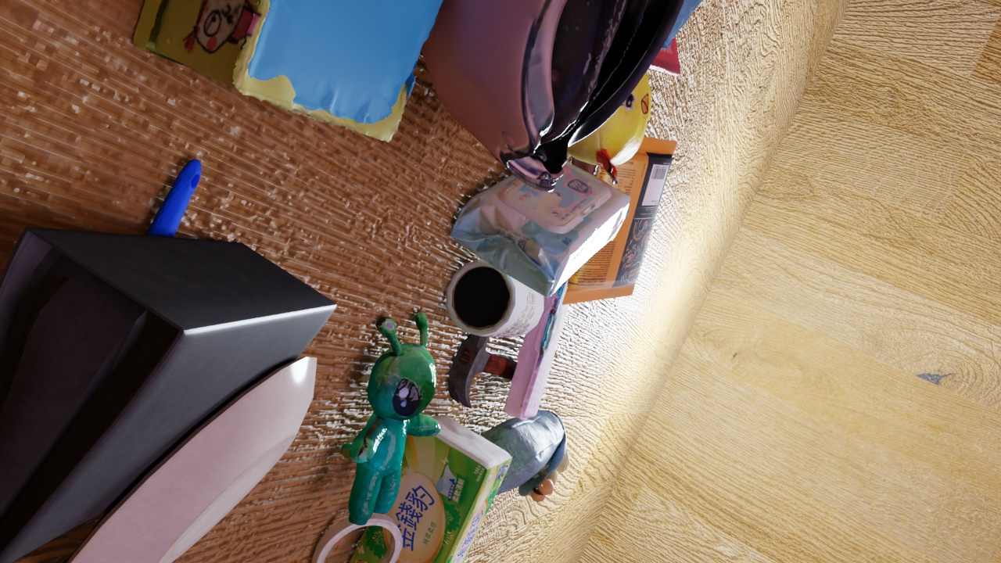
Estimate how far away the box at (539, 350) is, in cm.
97.0
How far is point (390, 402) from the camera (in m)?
0.614
